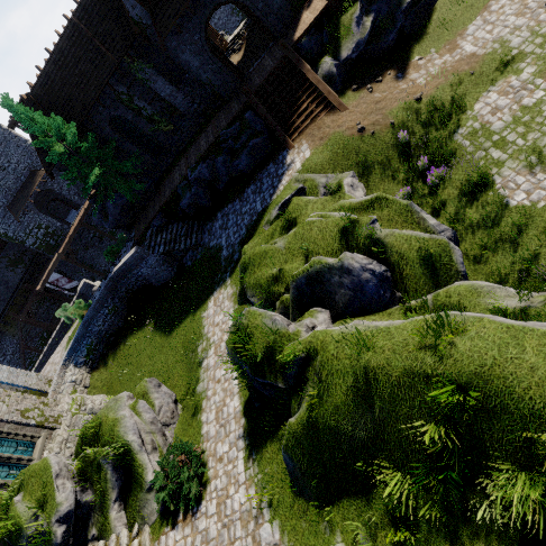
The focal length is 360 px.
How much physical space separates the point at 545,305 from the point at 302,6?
20.8 meters

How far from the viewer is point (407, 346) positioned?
7071 mm

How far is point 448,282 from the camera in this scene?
33.0 ft

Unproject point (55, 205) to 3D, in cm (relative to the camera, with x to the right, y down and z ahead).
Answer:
(-2730, -863, 4553)

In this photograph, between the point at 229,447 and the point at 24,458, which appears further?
the point at 24,458

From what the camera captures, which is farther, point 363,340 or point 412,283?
point 412,283

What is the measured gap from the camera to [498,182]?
1125 cm

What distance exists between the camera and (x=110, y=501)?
39.9 ft

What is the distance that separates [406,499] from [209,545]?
6131 millimetres

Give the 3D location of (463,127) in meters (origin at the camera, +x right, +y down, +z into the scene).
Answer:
(7.09, -5.42, 13.03)

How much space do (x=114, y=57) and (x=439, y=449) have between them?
83.8ft

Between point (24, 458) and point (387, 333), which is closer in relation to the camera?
point (387, 333)

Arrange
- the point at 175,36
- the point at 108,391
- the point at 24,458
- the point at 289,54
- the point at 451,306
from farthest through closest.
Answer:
1. the point at 108,391
2. the point at 175,36
3. the point at 289,54
4. the point at 24,458
5. the point at 451,306

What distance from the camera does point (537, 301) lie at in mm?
8467

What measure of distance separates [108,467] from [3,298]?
111 ft

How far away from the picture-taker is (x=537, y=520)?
202 inches

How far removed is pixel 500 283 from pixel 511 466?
569 centimetres

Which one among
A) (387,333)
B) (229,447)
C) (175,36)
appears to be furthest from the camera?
(175,36)

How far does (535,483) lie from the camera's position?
515 centimetres

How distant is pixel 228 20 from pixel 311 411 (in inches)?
2318

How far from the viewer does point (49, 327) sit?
37.5 m

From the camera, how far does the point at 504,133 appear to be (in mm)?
11732

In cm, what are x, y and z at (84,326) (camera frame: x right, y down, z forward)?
(-1130, 318, 2202)
